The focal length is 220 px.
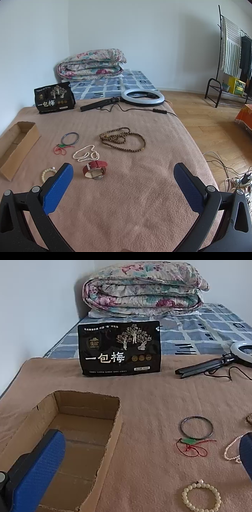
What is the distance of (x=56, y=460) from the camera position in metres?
0.11

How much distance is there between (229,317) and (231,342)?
470 mm

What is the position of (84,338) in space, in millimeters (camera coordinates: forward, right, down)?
(592, -115, -130)

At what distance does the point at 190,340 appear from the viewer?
0.88 meters

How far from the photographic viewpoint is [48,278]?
0.82 meters

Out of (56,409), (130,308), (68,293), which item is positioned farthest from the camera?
(130,308)

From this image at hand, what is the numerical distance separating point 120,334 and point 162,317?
68.3cm

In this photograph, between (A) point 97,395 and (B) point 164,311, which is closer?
(A) point 97,395

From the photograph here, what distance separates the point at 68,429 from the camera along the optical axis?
0.44 meters

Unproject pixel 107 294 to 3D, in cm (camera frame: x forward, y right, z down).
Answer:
(118.3, -11.4, -52.3)

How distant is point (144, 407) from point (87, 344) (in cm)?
24.1

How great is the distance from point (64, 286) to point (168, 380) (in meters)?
0.77

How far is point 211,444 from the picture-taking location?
0.38 meters

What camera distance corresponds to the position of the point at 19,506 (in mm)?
69

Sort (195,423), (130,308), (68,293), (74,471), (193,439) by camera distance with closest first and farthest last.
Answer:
(74,471), (193,439), (195,423), (68,293), (130,308)

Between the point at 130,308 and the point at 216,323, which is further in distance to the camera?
the point at 130,308

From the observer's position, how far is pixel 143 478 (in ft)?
1.10

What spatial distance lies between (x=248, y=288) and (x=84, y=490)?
1.83 metres

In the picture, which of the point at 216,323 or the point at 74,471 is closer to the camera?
the point at 74,471

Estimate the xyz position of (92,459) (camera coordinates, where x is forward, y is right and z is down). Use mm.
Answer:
(373, -61, 130)

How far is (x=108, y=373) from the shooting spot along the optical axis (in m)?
0.63

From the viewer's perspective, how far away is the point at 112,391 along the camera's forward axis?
0.57 meters

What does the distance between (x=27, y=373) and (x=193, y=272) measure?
3.229 feet
